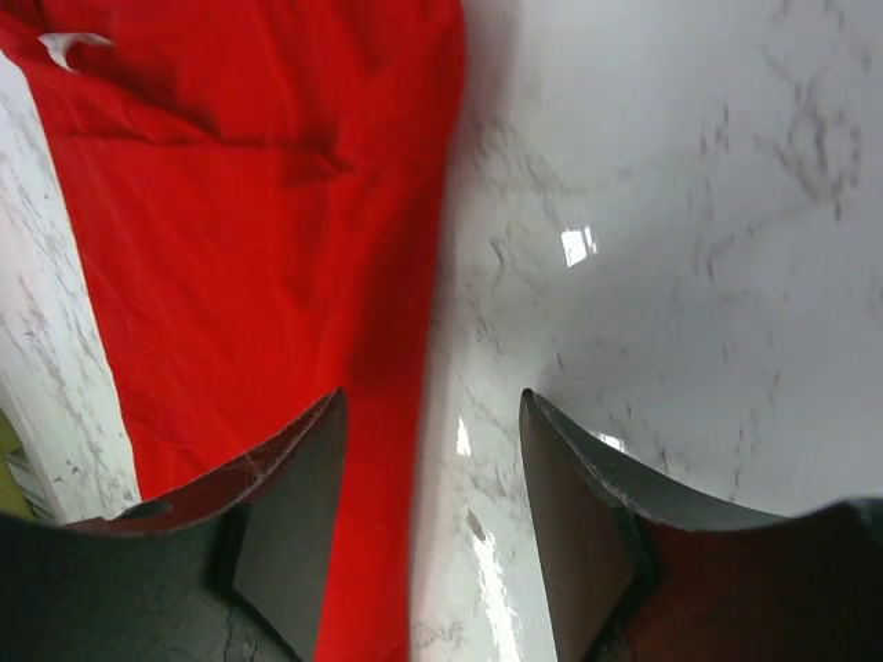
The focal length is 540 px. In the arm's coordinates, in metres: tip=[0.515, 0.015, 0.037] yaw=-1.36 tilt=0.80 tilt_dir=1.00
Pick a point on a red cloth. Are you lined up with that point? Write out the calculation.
Red cloth: at (250, 148)
Spot straight below the gripper: (473, 381)
Gap right in the image ≈ -0.086 m
Gap up in the image ≈ 0.068 m
Image right, in the arm's axes = (cos(yaw), sin(yaw)) = (cos(-1.36), sin(-1.36)) = (0.209, -0.978)
Image up, in the arm's axes = (-sin(yaw), cos(yaw)) = (0.978, 0.209)
Move = gap right * image right + gap up * image up = -0.086 * (0.209, -0.978) + 0.068 * (0.978, 0.209) = (0.049, 0.098) m
New position = tip + move = (0.515, 0.015) + (0.049, 0.098) = (0.564, 0.113) m
Distance to move = sqrt(0.049^2 + 0.098^2) = 0.110 m
Lined up (within 0.02 m)? 0.110 >= 0.02, so no
